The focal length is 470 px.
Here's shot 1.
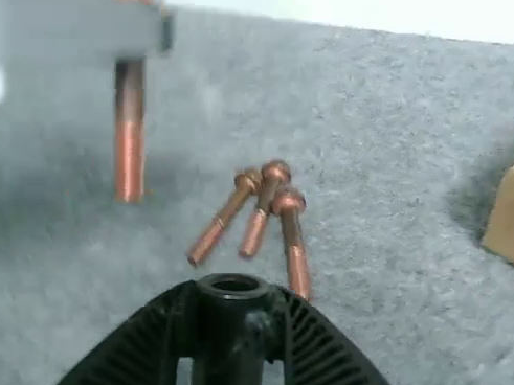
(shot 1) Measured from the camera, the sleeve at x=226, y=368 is 4.3 inches away.
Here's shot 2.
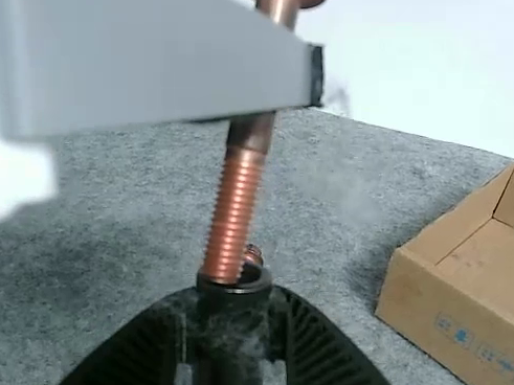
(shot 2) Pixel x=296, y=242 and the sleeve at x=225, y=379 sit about 8.7 inches from each other.
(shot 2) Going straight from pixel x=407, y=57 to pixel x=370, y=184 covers 5.4 inches.
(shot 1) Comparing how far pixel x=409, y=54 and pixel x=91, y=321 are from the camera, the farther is pixel x=409, y=54.
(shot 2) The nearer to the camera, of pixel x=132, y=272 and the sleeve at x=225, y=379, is the sleeve at x=225, y=379.
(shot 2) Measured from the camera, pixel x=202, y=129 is 18.2 inches away.
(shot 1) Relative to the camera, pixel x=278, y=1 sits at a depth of 20.8 inches.
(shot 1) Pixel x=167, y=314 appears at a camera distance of 4.3 inches.
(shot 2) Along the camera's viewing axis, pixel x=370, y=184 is 15.4 inches out.
